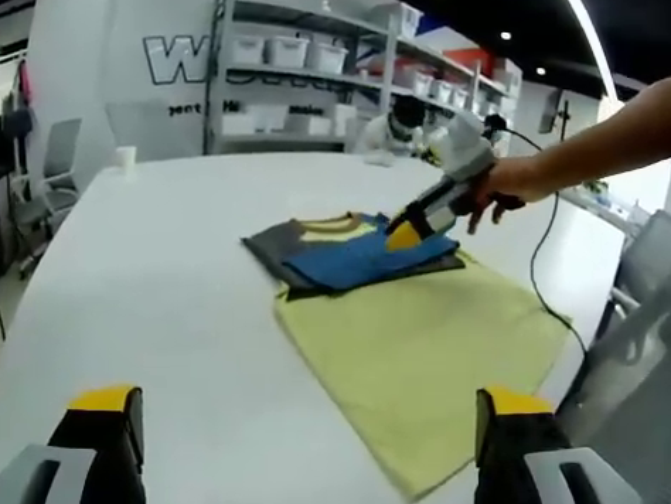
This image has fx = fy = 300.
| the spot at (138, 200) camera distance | 0.549m |
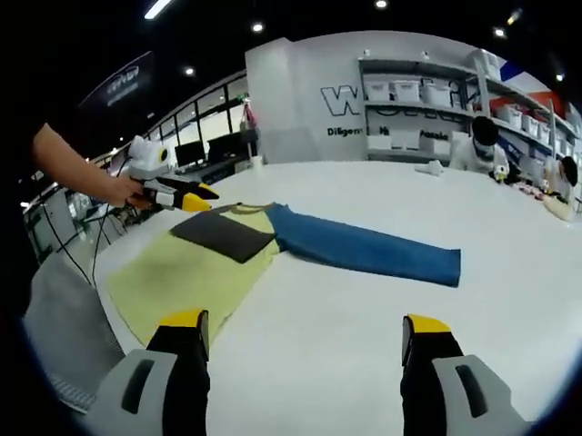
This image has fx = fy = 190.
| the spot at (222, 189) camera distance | 0.806m |
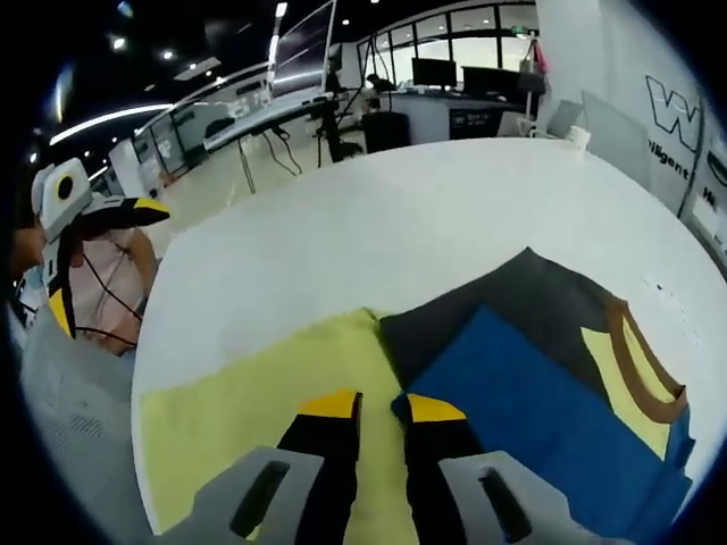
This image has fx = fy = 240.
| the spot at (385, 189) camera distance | 0.296m |
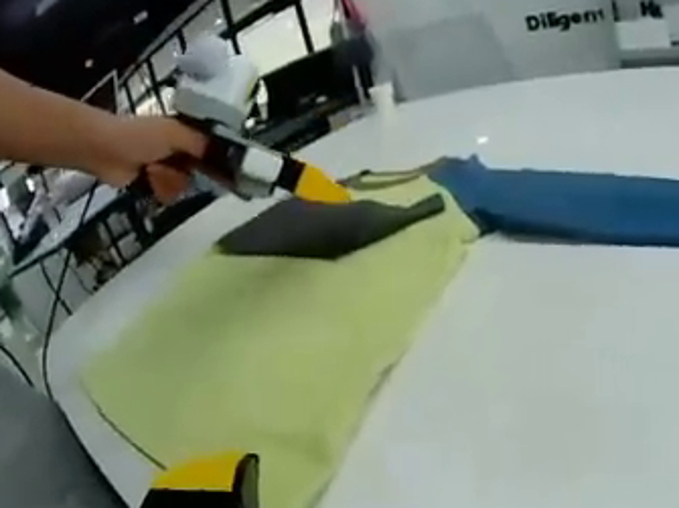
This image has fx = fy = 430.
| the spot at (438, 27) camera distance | 1.351m |
